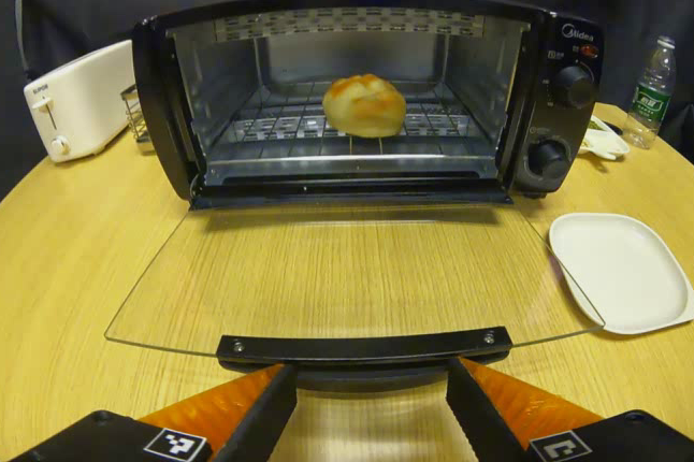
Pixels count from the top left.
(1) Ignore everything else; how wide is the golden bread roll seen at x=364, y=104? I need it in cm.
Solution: The golden bread roll seen at x=364, y=104: about 6.5 cm.
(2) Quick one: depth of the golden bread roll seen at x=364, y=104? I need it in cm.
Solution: 24.6 cm.
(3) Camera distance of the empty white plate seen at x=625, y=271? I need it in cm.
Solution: Around 22.3 cm.
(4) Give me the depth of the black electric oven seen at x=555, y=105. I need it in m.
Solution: Close to 0.206 m.
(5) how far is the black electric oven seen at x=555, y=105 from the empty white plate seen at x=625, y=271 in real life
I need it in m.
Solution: That's roughly 0.158 m.
